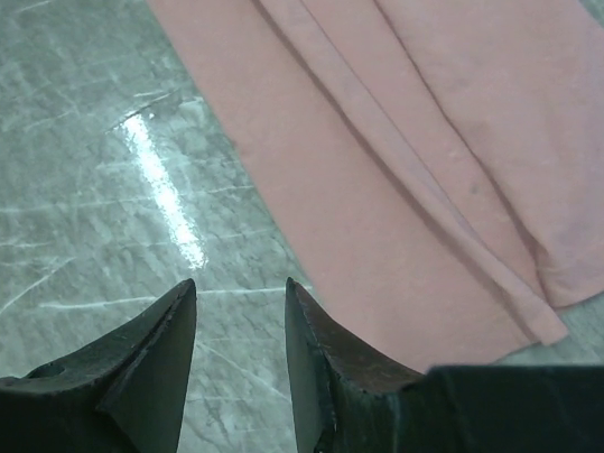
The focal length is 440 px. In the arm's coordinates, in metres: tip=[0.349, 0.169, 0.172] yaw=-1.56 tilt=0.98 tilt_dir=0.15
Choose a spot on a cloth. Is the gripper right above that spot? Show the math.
Cloth: at (410, 116)
Where the gripper would land: (297, 285)
Error right in the image ≈ 0.077 m
Error up in the image ≈ 0.112 m
Image right, in the arm's axes = (cos(yaw), sin(yaw)) = (cos(-1.56), sin(-1.56)) = (0.011, -1.000)
Image up, in the arm's axes = (-sin(yaw), cos(yaw)) = (1.000, 0.011)
Move = error right · image right + error up · image up = 0.077 · (0.011, -1.000) + 0.112 · (1.000, 0.011) = (0.113, -0.076) m
Goal = tip + move = (0.349, 0.169) + (0.113, -0.076) = (0.462, 0.093) m
Length of the move = √(0.113² + (-0.076)²) = 0.136 m
Lined up (within 0.02 m)? 0.136 ≥ 0.02, so no
